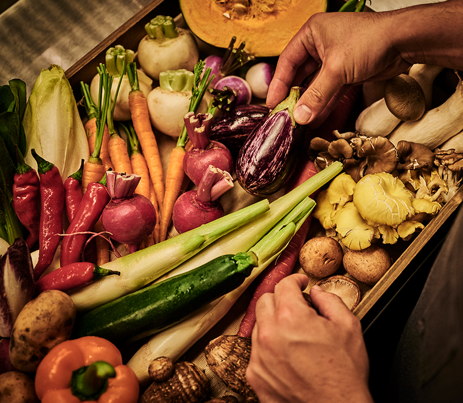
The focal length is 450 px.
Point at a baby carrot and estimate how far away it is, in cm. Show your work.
Pixel: (145, 132)
Opposite edges: (129, 63), (161, 202)
Apparent size = √((161 - 129)² + (202 - 63)²) = 143 px
Real size ≈ 15.3 cm
Depth = focal length · real size / apparent size = 450 · 15.3 / 143 = 48.1 cm
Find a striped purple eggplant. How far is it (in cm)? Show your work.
Pixel: (272, 150)
Opposite edges: (251, 193), (298, 86)
Apparent size = √((298 - 251)² + (193 - 86)²) = 117 px
Real size ≈ 11.0 cm
Depth = focal length · real size / apparent size = 450 · 11.0 / 117 = 42.3 cm
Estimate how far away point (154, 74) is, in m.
0.511
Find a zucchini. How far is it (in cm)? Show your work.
Pixel: (166, 300)
Opposite edges: (75, 336), (256, 261)
Apparent size = √((256 - 75)² + (336 - 261)²) = 196 px
Real size ≈ 16.2 cm
Depth = focal length · real size / apparent size = 450 · 16.2 / 196 = 37.2 cm
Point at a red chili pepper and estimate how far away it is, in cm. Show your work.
Pixel: (49, 213)
Opposite edges: (37, 278), (51, 162)
Apparent size = √((51 - 37)² + (278 - 162)²) = 117 px
Real size ≈ 10.8 cm
Depth = focal length · real size / apparent size = 450 · 10.8 / 117 = 41.5 cm
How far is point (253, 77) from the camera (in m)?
0.503
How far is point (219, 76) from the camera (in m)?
0.507
